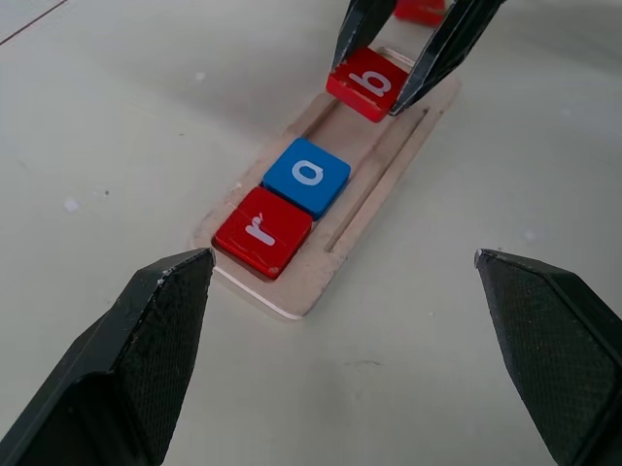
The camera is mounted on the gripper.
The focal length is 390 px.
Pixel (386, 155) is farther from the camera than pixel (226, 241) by 0.030 m.
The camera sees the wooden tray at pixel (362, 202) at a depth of 0.176 m.
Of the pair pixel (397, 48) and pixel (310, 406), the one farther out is pixel (397, 48).
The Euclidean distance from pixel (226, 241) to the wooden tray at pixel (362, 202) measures 0.063 m.
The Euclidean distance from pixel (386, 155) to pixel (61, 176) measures 0.151 m.
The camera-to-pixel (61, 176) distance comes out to 0.172 m.
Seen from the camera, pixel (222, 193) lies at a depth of 0.175 m.
